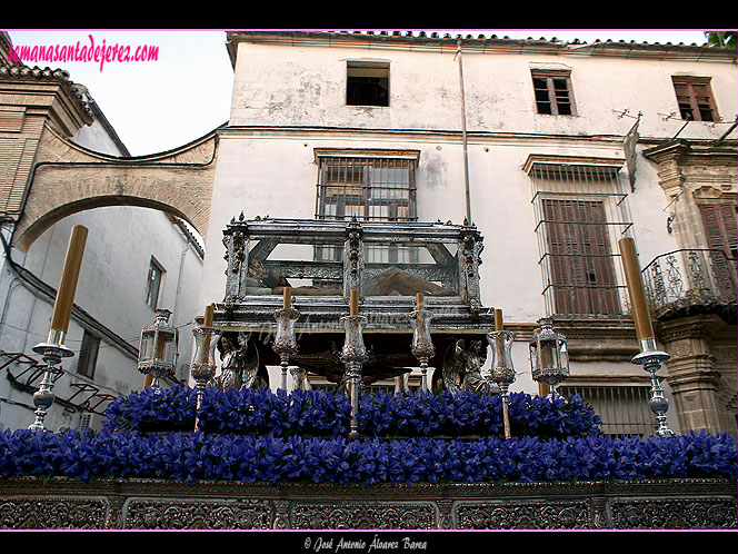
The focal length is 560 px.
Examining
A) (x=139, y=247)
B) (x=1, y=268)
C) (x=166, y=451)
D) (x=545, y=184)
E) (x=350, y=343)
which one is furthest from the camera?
(x=139, y=247)

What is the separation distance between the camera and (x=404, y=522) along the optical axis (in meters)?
3.02

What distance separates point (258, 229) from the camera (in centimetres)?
514

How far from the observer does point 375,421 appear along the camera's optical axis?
3.88 meters

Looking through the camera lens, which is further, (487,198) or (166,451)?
(487,198)

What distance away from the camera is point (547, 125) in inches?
477

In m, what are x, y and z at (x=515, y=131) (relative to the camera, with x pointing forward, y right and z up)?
(11.97, 3.14, 3.11)

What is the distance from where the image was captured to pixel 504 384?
12.6ft

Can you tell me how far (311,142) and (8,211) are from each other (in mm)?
5806

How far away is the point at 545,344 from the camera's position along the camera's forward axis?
4.54 metres

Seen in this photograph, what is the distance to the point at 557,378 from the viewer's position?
4.44 m

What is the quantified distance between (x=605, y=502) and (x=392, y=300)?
2.25 m

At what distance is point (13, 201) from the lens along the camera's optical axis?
10.3 metres

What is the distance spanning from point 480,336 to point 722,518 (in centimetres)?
207

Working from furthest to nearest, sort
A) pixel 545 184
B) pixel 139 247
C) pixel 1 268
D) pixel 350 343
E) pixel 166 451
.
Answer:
pixel 139 247 → pixel 545 184 → pixel 1 268 → pixel 350 343 → pixel 166 451

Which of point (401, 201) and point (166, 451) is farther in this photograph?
point (401, 201)

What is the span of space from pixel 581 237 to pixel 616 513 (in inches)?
337

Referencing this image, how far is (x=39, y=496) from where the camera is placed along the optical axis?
118 inches

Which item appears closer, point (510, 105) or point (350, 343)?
point (350, 343)

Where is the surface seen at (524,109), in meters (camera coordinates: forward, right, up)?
(12.30, 3.42, 3.69)

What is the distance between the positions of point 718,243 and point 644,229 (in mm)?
1429

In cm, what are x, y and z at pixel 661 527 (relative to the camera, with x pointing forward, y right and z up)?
(306, 161, -138)

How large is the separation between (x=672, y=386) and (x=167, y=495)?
9.40 meters
